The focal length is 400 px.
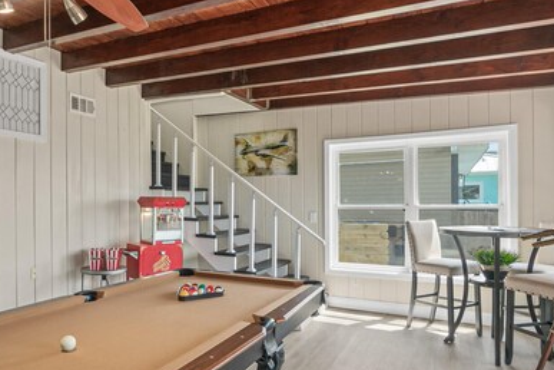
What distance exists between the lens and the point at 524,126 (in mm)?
4712

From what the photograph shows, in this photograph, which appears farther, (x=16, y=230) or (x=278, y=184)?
(x=278, y=184)

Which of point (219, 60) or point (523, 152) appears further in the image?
point (523, 152)

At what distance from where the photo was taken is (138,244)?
3882mm

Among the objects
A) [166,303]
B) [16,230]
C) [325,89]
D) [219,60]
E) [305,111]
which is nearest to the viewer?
[166,303]

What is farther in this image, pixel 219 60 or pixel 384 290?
pixel 384 290

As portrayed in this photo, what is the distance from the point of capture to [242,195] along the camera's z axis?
5629 millimetres

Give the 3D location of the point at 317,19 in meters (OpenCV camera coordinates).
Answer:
(0.24, -1.10, 2.84)

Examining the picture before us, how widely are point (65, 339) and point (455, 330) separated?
152 inches

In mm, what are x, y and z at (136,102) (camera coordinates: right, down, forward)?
(-1649, -951, 4556)

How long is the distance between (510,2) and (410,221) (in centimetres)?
228

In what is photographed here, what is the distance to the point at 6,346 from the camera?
1.43 metres

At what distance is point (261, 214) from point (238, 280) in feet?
9.13

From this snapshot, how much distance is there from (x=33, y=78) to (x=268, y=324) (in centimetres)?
306

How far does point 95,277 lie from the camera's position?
3817 millimetres

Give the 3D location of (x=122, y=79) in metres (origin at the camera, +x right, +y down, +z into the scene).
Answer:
(-1.62, -1.09, 4.06)

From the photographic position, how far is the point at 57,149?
3.51 m

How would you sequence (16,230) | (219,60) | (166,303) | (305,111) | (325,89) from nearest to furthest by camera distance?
(166,303) → (16,230) → (219,60) → (325,89) → (305,111)

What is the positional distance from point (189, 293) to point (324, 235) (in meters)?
3.27

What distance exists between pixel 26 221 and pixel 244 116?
129 inches

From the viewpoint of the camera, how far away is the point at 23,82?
10.7 feet

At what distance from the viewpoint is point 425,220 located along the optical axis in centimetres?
501

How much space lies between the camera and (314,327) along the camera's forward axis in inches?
168
